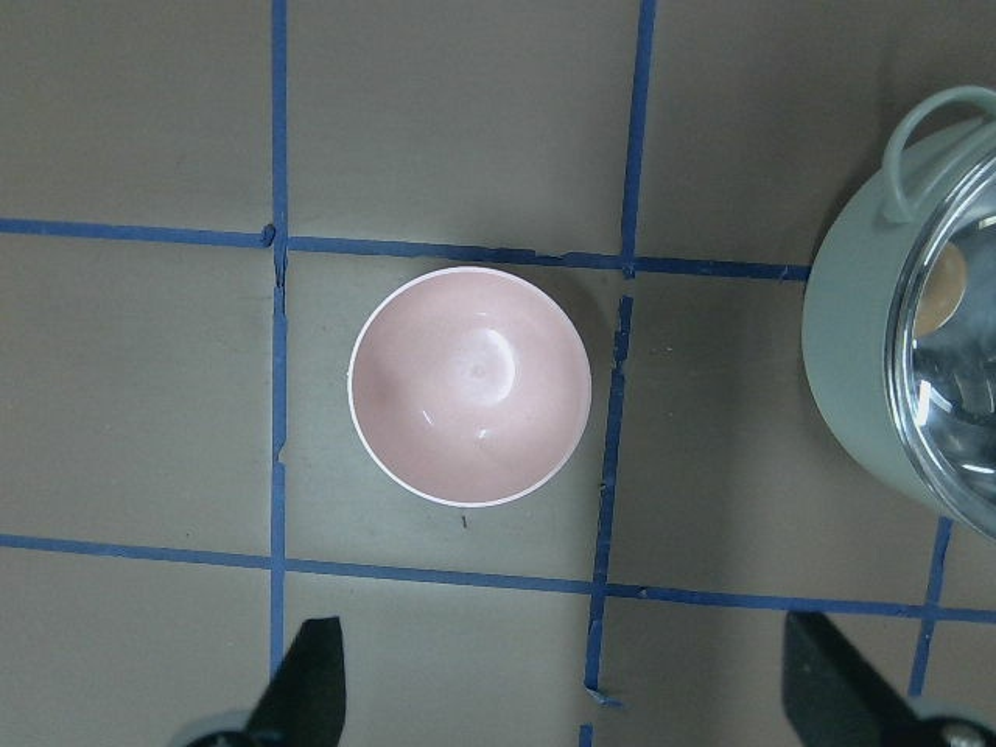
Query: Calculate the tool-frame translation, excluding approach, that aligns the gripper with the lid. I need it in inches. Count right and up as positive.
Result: (+10.2, +2.3)
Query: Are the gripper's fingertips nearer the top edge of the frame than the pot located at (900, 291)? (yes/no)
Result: No
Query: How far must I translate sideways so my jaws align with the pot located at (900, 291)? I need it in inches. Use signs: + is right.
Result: +7.4
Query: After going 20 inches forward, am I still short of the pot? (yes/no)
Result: No
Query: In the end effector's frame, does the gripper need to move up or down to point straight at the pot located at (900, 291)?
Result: up
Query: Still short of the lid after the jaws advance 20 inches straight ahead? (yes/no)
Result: No
